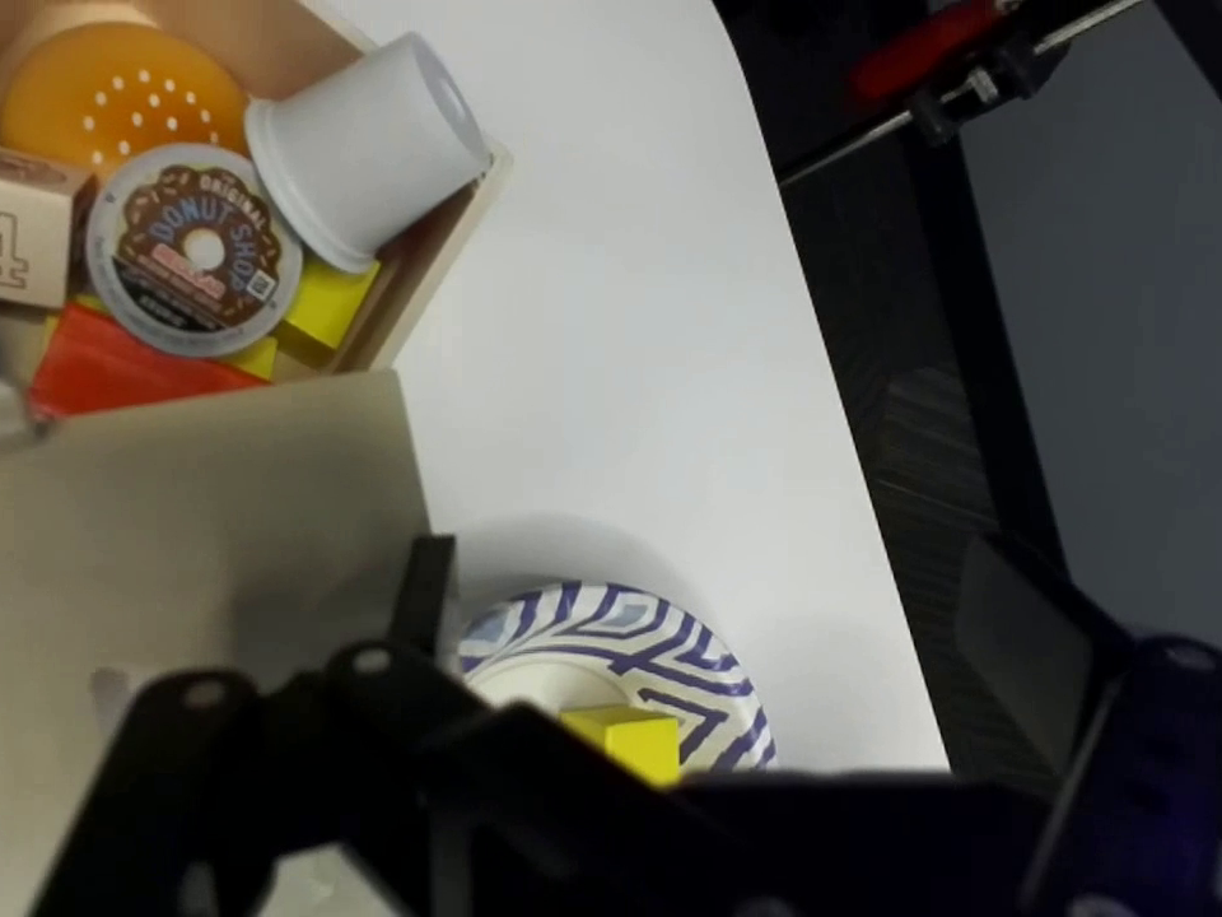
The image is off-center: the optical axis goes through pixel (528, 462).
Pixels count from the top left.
Operator: Tell me the coordinates of the lid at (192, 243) in the camera's frame of reference, where the axes are x right, y down, z forward, in cm.
Robot: (-7.8, -5.0, 21.6)
